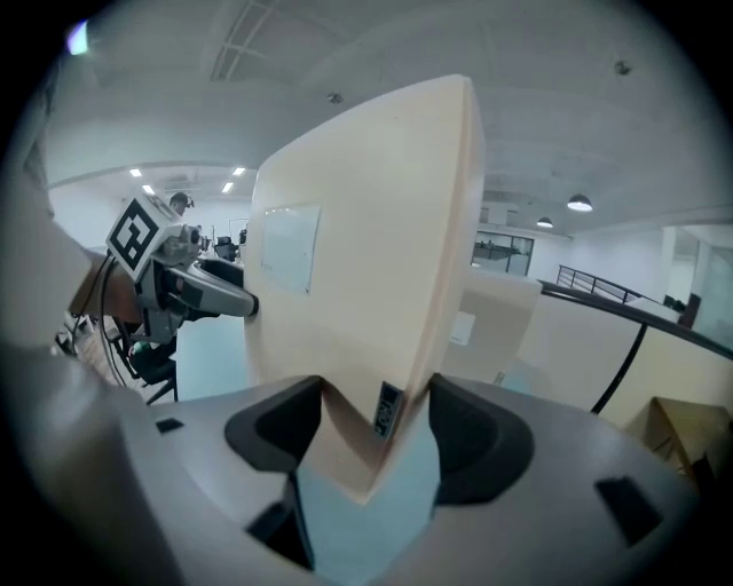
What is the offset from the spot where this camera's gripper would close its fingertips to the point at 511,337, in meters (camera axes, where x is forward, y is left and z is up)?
(0.096, -0.202, -0.015)

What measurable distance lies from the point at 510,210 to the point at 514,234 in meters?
1.25

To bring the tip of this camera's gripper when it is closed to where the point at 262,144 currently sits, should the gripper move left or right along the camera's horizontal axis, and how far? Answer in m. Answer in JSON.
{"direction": "left", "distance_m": 1.646}

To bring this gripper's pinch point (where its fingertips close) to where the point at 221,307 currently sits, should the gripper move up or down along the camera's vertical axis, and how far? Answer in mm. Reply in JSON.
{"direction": "up", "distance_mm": 36}

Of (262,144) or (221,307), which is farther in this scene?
(262,144)

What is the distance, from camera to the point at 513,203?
14.581ft

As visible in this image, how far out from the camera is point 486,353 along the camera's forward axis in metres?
0.23

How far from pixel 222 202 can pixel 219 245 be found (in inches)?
149.59

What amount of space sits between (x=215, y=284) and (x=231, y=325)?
0.65 meters

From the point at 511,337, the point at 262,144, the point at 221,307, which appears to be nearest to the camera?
the point at 221,307

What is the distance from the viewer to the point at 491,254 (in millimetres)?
6172

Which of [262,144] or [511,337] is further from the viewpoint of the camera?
[262,144]

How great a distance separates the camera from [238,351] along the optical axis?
0.46m

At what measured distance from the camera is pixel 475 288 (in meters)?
0.22

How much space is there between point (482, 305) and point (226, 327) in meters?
0.84

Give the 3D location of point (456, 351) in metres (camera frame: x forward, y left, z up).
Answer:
(0.259, -0.135, -0.104)

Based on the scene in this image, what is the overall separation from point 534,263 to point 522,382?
760.2 centimetres

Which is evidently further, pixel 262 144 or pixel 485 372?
pixel 262 144

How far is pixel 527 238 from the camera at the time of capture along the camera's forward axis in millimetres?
5274

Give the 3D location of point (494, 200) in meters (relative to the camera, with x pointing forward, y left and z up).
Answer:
(4.762, -4.057, 3.002)

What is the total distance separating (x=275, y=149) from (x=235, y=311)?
319.4 centimetres

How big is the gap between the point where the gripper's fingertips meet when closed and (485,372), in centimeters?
23.9

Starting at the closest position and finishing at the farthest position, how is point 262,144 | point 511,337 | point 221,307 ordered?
1. point 221,307
2. point 511,337
3. point 262,144

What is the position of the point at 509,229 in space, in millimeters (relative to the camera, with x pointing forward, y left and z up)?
(5427, -5172, 2302)

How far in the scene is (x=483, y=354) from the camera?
231 mm

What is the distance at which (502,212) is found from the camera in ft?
15.67

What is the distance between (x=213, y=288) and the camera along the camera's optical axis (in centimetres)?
12.6
